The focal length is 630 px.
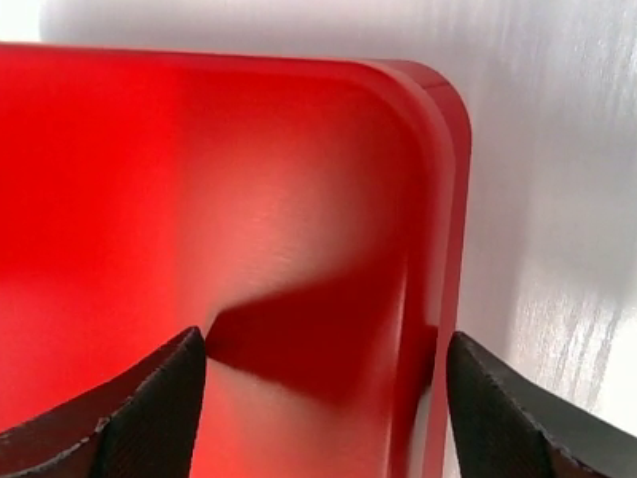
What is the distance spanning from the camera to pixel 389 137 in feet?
0.401

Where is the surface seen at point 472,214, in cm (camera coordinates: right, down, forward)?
(4.4, -0.7, 17.7)

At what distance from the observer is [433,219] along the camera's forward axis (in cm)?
12.6

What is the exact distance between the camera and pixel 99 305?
0.566ft

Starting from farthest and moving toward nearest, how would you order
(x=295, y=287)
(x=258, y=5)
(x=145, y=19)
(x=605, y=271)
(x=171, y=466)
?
(x=145, y=19), (x=258, y=5), (x=605, y=271), (x=295, y=287), (x=171, y=466)

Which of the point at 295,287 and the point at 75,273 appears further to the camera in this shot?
the point at 75,273

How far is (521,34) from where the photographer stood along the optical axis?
0.518 feet

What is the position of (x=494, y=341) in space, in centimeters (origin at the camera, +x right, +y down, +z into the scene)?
(5.2, 3.1, 18.3)

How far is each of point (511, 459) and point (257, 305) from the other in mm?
71

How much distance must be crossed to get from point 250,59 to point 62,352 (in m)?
0.107

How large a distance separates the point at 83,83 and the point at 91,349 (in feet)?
0.241

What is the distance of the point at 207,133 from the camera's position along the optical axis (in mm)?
143

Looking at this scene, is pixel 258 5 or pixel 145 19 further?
pixel 145 19

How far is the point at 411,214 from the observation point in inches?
4.86

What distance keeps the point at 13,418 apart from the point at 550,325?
176 millimetres

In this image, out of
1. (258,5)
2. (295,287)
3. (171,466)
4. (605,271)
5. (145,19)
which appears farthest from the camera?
(145,19)

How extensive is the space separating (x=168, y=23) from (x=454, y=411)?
0.532 ft

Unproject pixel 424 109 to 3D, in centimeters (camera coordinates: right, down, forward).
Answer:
(2.1, -2.5, 12.2)

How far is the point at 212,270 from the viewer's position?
0.493 feet

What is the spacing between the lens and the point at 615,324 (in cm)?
16.2

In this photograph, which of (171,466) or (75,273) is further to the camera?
(75,273)

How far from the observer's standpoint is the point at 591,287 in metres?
0.164

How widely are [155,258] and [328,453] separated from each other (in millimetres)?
64
